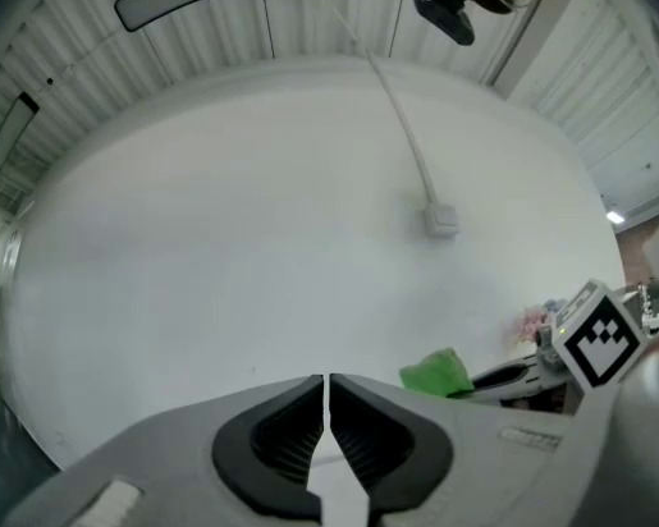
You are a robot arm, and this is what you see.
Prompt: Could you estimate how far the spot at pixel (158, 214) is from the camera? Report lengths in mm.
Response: around 533 millimeters

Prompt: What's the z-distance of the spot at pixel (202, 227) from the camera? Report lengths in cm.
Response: around 51.6 centimeters

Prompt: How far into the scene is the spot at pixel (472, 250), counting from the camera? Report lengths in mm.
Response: around 509 millimeters

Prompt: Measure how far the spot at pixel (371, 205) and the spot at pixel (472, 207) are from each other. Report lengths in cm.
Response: around 35.7 centimeters

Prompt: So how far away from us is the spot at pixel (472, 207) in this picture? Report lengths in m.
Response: around 0.554 meters

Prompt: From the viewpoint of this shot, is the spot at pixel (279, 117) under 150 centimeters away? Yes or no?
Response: yes

